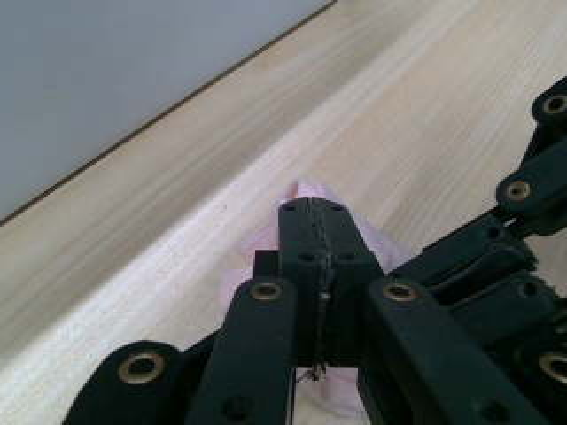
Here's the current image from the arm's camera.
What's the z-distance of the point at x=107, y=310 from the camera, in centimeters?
Approximately 12.2cm
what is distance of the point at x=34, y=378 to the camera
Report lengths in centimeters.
Approximately 11.0cm
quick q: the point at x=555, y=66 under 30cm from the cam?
Yes
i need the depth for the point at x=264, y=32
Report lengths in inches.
Approximately 7.2in
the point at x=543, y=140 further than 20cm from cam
No
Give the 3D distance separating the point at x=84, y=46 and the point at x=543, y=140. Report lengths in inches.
Approximately 5.1in
